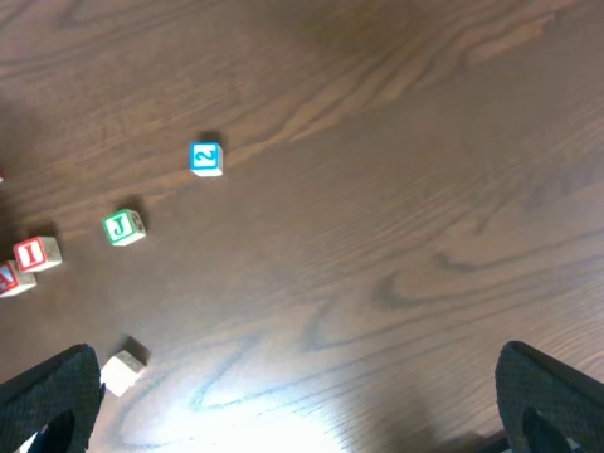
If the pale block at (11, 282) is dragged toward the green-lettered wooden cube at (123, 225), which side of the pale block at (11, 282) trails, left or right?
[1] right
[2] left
[2]
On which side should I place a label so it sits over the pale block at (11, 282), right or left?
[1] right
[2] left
[2]
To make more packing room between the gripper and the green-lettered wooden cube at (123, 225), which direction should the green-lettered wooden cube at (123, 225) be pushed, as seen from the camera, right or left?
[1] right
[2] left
[2]
